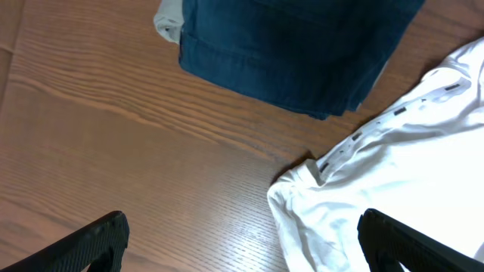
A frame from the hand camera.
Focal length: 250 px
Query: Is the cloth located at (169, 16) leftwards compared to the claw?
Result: Yes
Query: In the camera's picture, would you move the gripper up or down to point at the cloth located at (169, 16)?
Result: up
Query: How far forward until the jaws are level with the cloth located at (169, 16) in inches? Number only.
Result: 10.3
